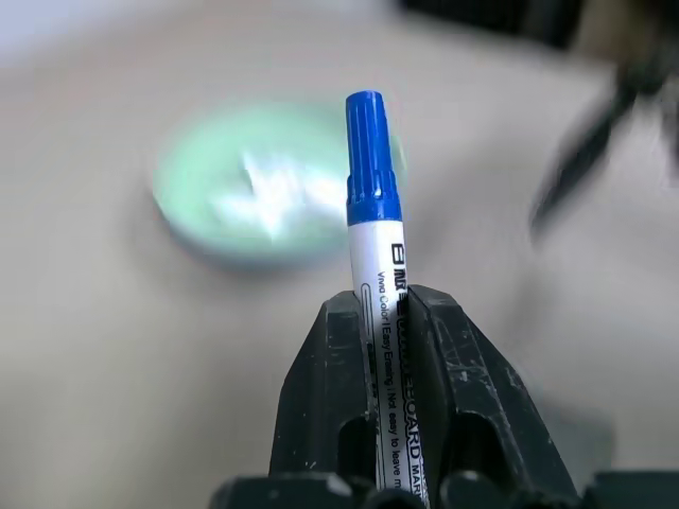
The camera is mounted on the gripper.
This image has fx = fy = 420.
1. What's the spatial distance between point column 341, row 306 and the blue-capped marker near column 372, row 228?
Estimated: 2.3 cm.
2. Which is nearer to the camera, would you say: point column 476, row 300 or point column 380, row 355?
Point column 380, row 355 is nearer the lens.
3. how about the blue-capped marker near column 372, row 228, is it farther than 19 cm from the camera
no
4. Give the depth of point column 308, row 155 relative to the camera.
36.9 cm or so.
